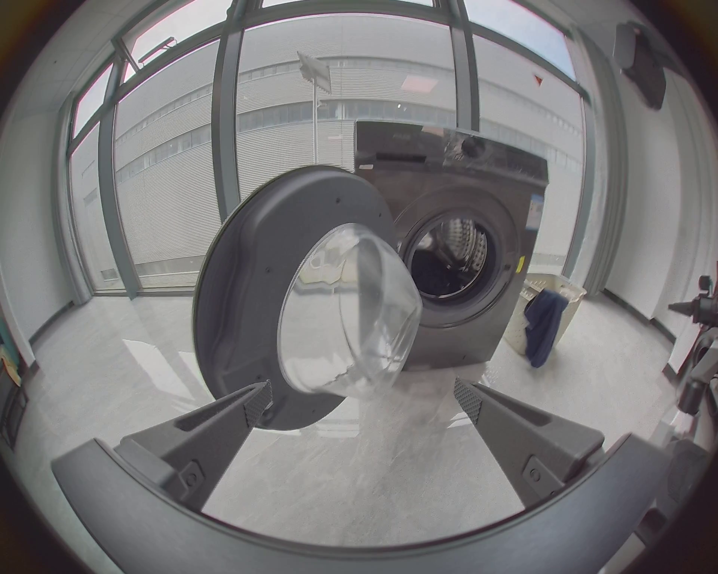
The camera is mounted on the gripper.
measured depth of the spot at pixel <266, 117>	88.1 centimeters
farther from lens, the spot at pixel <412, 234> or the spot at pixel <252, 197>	the spot at pixel <412, 234>
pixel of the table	not visible
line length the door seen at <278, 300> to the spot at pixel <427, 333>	56.9 centimeters
